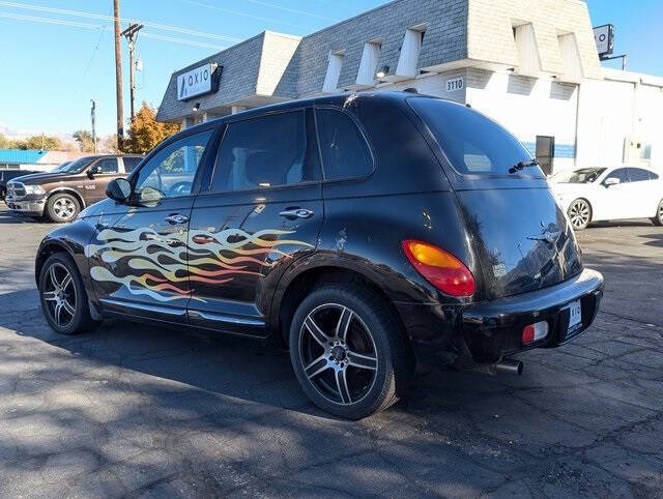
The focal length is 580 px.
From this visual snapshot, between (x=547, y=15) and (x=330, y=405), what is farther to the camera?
(x=547, y=15)

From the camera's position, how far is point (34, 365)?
14.6 ft

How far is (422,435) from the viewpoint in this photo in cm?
319

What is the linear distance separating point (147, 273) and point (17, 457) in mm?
1651

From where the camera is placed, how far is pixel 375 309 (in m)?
3.16

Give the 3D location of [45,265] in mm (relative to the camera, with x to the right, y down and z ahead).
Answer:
(-2629, 147, 5340)

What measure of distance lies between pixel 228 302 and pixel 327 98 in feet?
4.82

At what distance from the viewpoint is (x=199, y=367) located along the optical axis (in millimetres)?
4359

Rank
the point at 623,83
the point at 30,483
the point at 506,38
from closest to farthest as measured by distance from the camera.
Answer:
the point at 30,483 → the point at 506,38 → the point at 623,83

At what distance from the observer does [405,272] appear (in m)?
3.01

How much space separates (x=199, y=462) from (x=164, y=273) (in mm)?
1692

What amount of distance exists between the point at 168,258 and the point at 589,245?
846cm

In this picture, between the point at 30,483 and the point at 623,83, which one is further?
the point at 623,83

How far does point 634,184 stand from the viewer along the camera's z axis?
43.1 feet

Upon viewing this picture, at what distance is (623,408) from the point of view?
137 inches

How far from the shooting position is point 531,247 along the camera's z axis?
323 centimetres

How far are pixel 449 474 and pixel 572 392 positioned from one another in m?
1.39

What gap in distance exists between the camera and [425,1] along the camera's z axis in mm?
16656

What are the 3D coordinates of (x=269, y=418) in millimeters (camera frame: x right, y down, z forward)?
(-364, 1001, 3438)

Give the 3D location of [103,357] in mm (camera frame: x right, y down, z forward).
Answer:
(-1818, 861, 4629)

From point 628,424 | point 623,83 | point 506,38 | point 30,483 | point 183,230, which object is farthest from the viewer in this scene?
point 623,83

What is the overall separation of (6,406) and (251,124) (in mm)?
2415

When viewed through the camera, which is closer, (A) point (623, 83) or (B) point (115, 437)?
(B) point (115, 437)
